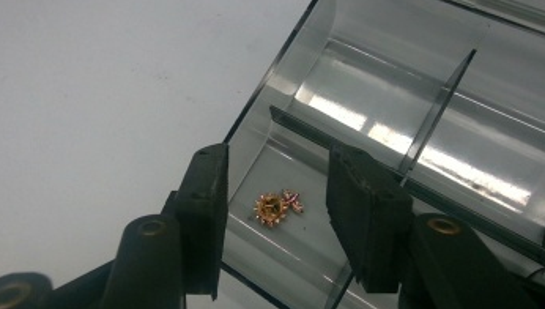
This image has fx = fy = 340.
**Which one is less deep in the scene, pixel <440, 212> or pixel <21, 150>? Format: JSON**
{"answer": "pixel <440, 212>"}

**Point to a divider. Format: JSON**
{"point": [438, 111]}

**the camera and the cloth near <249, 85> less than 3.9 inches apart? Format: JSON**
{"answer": null}

